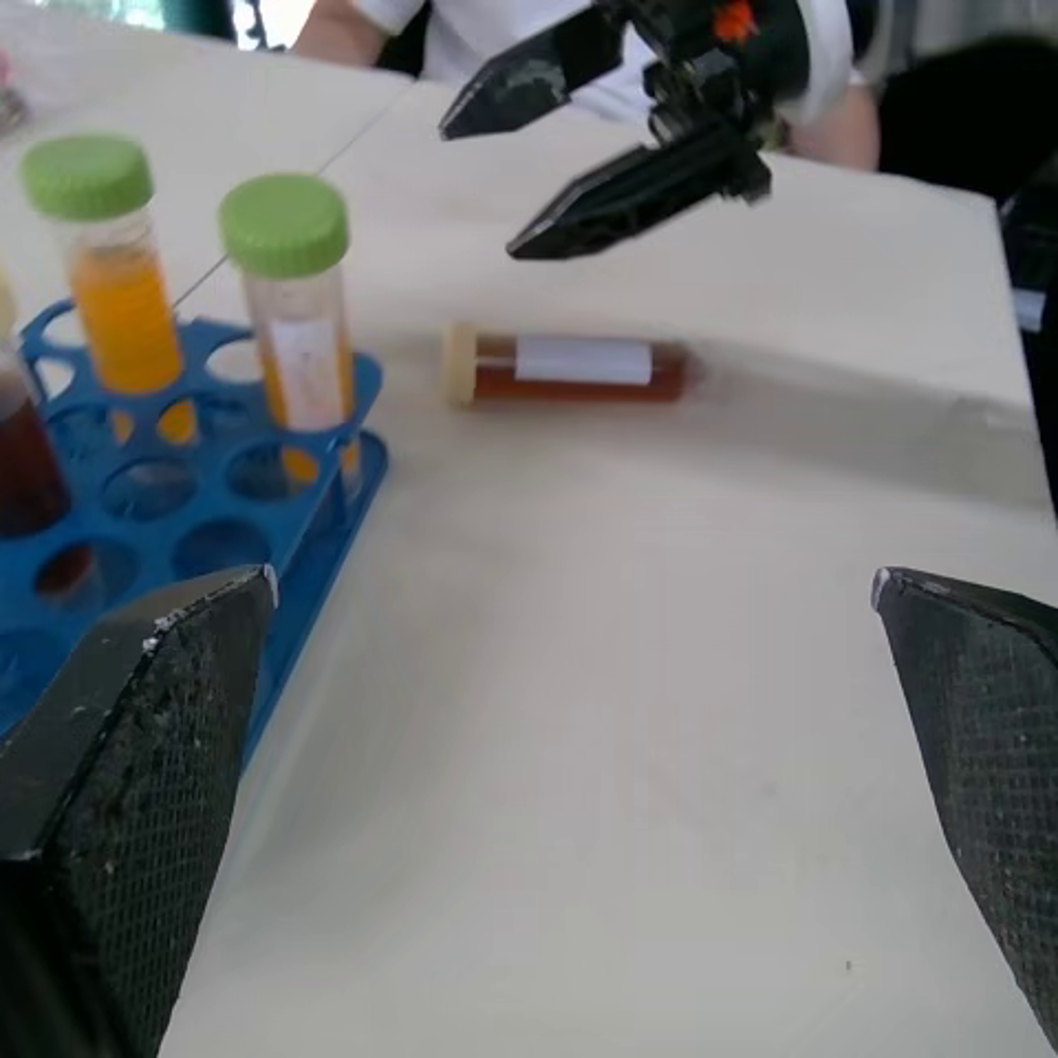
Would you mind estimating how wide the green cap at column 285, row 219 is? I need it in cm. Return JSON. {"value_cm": 3.4}
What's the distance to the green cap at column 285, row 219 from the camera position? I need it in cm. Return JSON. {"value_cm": 23.5}
